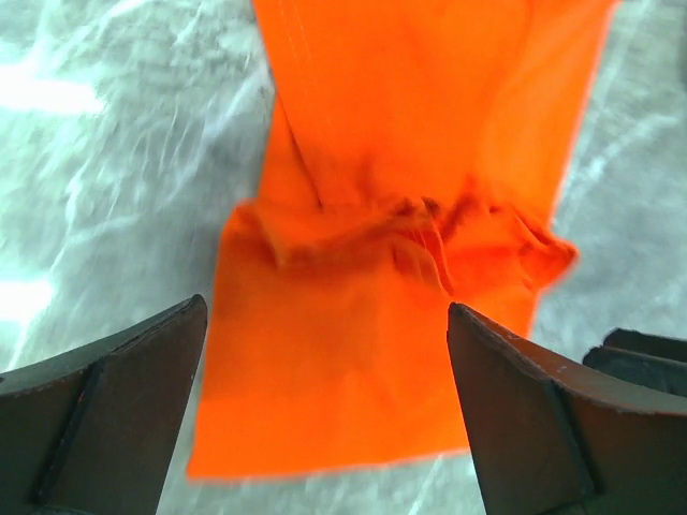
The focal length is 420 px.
Distance of the orange cloth near [427, 113] from the gripper fingertips?
[1] 25.1 centimeters [2] 6.7 centimeters [3] 13.0 centimeters [4] 3.5 centimeters
-> 3
